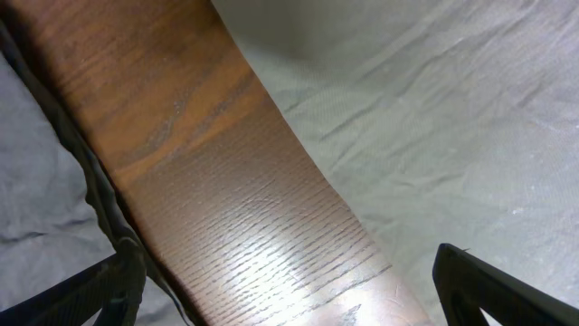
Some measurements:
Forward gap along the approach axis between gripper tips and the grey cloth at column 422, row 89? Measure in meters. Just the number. 0.123
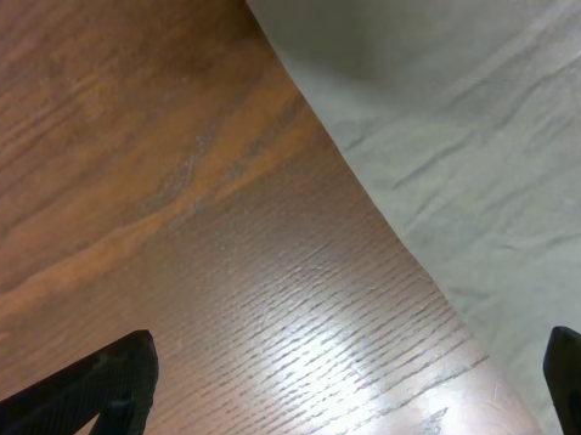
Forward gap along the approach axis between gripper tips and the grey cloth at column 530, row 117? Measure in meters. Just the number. 0.123
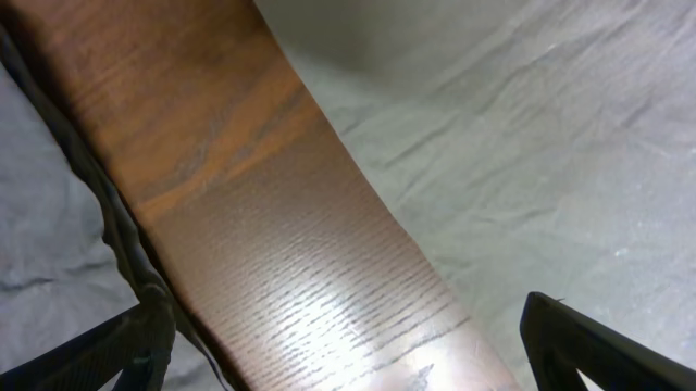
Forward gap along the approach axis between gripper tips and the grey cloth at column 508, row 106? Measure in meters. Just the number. 0.123
